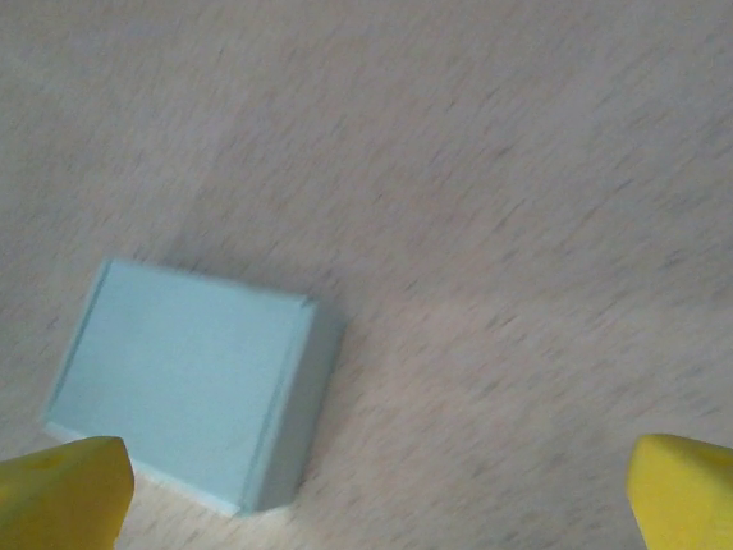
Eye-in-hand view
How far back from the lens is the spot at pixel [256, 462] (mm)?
229 millimetres
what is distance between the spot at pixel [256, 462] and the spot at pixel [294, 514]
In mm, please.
49 millimetres
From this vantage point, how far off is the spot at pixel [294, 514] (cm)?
25.7 centimetres
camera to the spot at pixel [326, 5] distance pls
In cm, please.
36.4 centimetres
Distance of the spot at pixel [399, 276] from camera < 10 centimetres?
no
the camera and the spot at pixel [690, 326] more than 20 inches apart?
no
